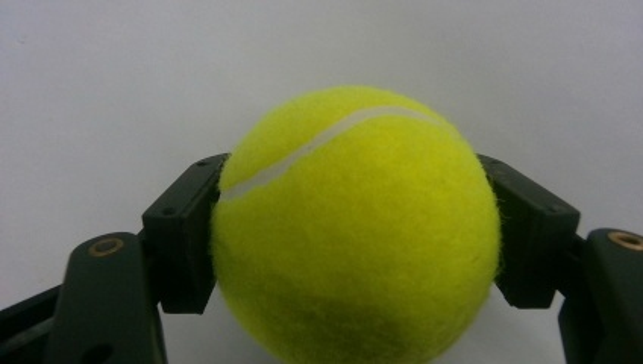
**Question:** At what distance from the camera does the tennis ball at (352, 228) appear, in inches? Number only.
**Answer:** 2.5

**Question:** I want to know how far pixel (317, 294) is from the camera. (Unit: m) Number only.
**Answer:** 0.065

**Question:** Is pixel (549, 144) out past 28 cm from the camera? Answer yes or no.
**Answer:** no

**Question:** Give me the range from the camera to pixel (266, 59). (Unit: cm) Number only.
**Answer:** 12.7

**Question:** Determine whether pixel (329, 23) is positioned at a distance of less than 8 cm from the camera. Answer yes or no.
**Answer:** no

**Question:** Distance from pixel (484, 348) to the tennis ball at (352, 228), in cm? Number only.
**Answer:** 9.1

